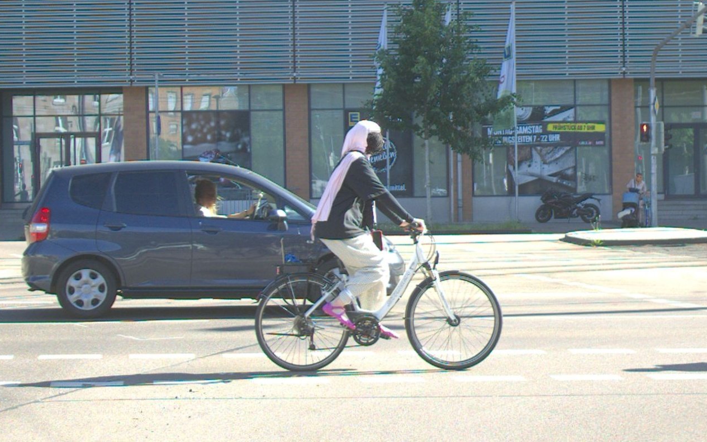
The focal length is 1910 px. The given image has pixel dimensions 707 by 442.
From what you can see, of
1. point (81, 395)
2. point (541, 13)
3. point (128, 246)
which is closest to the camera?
point (81, 395)

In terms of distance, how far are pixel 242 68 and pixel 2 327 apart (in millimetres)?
45542

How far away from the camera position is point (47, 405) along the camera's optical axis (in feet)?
40.1

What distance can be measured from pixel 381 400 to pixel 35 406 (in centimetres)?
221

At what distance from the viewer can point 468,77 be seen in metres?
53.3

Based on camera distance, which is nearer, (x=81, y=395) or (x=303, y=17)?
(x=81, y=395)

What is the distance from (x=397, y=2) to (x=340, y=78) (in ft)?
10.1

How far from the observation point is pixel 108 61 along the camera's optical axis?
207ft

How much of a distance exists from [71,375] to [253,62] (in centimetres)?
4937

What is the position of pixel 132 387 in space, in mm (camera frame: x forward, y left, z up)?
(13084, 1503, -1127)

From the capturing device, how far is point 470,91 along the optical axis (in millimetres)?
53595

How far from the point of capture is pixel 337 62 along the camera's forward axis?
2460 inches

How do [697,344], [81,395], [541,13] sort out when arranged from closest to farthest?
[81,395] → [697,344] → [541,13]

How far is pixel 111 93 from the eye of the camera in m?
65.7

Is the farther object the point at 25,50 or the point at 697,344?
the point at 25,50

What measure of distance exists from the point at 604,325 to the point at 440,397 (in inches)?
208

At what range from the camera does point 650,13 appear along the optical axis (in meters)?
62.0

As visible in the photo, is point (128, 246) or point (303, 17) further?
point (303, 17)

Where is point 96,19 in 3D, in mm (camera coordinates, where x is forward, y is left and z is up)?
(63001, 8448, 6564)

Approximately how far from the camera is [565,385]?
1315 cm

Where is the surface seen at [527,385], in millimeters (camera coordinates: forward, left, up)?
(13204, -1200, -1127)

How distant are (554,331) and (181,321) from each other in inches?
140

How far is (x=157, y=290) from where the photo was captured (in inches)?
729
